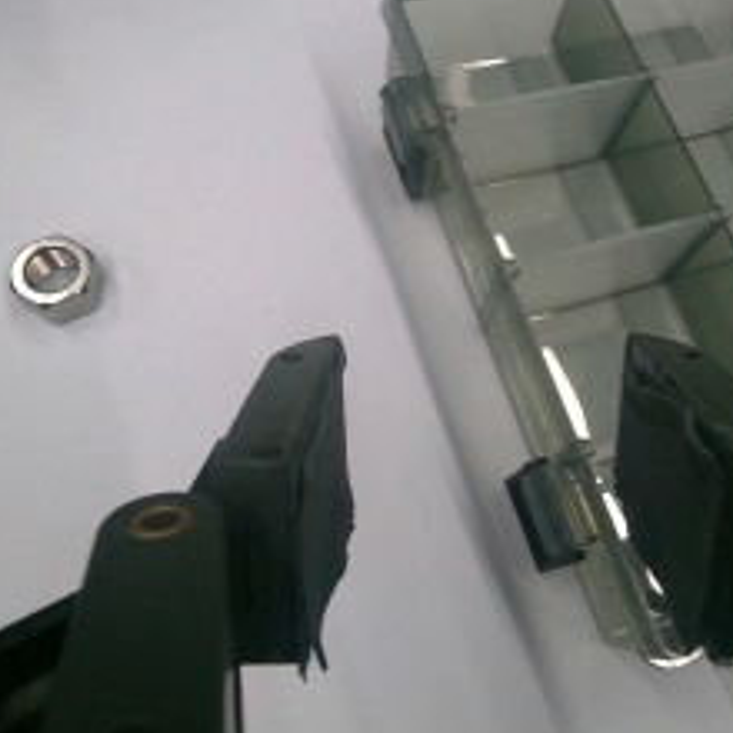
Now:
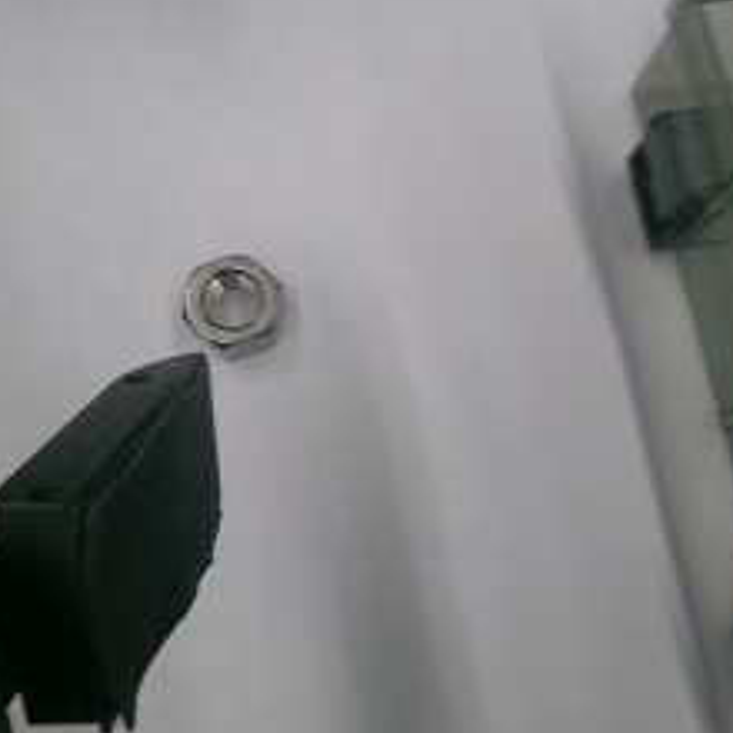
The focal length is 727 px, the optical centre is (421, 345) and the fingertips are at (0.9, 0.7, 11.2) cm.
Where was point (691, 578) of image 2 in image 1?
[466, 454]
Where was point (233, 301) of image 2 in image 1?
[57, 274]
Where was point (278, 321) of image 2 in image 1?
[93, 284]
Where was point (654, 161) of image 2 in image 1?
[388, 123]
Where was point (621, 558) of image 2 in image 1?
[404, 443]
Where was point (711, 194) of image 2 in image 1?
[425, 139]
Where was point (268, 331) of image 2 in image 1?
[83, 292]
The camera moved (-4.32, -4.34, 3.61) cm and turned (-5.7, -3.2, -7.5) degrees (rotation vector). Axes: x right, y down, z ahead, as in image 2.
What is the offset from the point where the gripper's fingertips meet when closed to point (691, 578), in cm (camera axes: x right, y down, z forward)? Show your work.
In image 1: (466, 454)
Lens distortion: small
With the camera's turn undone = (466, 454) rotated by (5.7, 3.2, 7.5) degrees = (496, 389)
Shift in x = 496 - 691 = -195 px
Pixels from centre = 496 - 421 = 75 px
Depth = (focal length * move right - pixels from centre * move ahead) / shift = (727 * (-4.32) - 75 * 3.61) / (-195) = (-3140.64 - 270.75) / (-195) = -3411.39 / (-195) = 17.5 cm
Right of the camera = (x - centre x) * depth / focal length = (691 - 421) * 17.5 / 727 = 6.5 cm
Down from the camera = (y - centre y) * depth / focal length = (578 - 345) * 17.5 / 727 = 5.6 cm
From the fingertips = (right, down, depth) - fingertips = (6.5, 5.6, 17.5) - (0.9, 0.7, 11.2) = (5.6, 4.9, 6.3) cm
Between the fingers? no
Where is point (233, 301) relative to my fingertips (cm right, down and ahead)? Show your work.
In image 1: (57, 274)
Lens distortion: small
With the camera's turn undone = (57, 274) rotated by (5.7, 3.2, 7.5) degrees = (117, 159)
Shift in y = 159 - 301 = -142 px
Pixels from centre = 159 - 345 = -186 px
Depth = (focal length * move down - pixels from centre * move ahead) / shift = (727 * (-4.34) - (-186) * 3.61) / (-142) = (-3155.18 - (-671.46)) / (-142) = -2483.72 / (-142) = 17.5 cm
Right of the camera = (x - centre x) * depth / focal length = (233 - 421) * 17.5 / 727 = -4.5 cm
Down from the camera = (y - centre y) * depth / focal length = (301 - 345) * 17.5 / 727 = -1.1 cm
From the fingertips = (right, down, depth) - fingertips = (-4.5, -1.1, 17.5) - (0.9, 0.7, 11.2) = (-5.4, -1.8, 6.3) cm
Between the fingers? no
